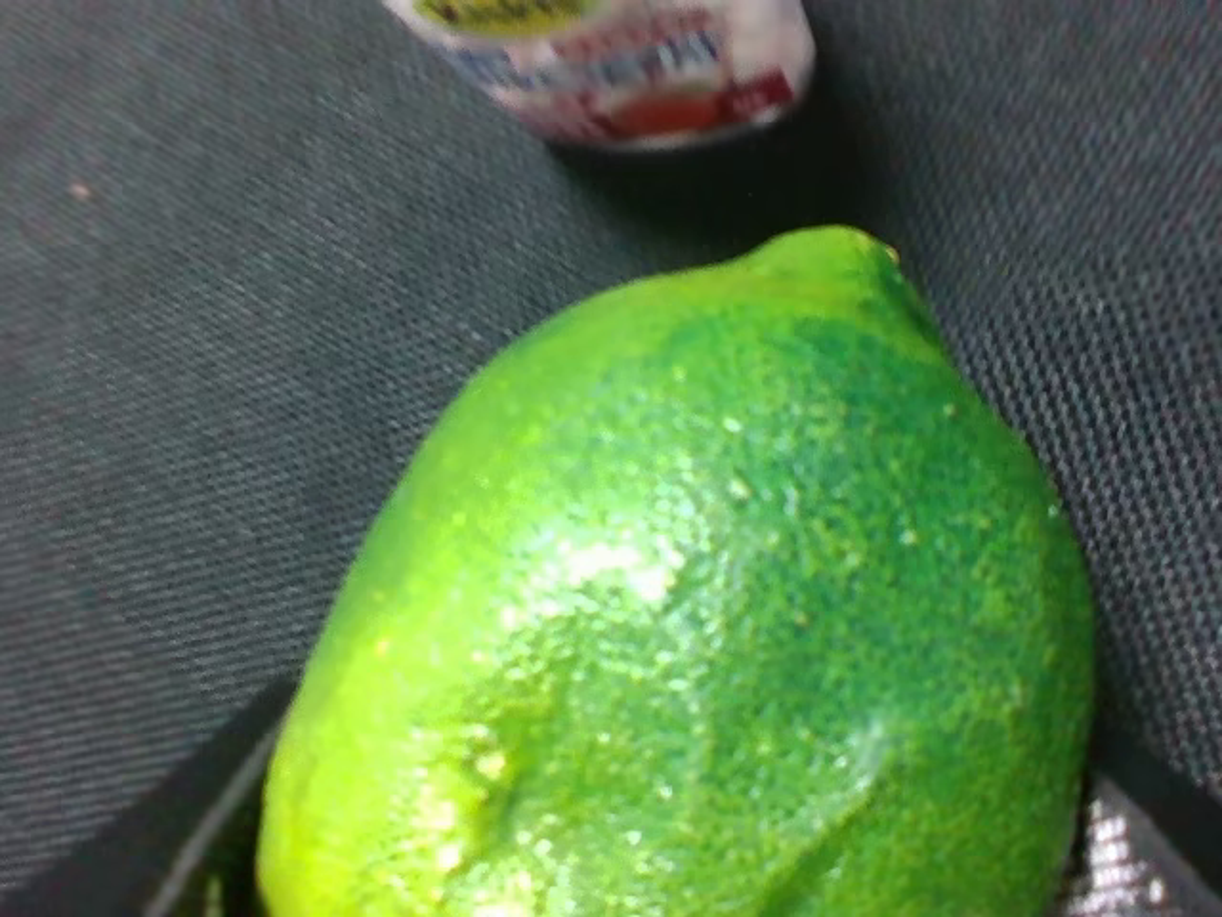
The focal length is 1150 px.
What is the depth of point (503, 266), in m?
0.159
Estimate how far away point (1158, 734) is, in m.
0.134
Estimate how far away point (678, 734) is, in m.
0.077
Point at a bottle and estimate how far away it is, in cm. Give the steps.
Pixel: (613, 75)
Endpoints: (464, 75), (810, 75)
Apparent size = 810 - 464 = 346 px
Physical size: about 4.1 cm
Depth = focal length * physical size / apparent size = 1150 * 4.1 / 346 = 13.6 cm
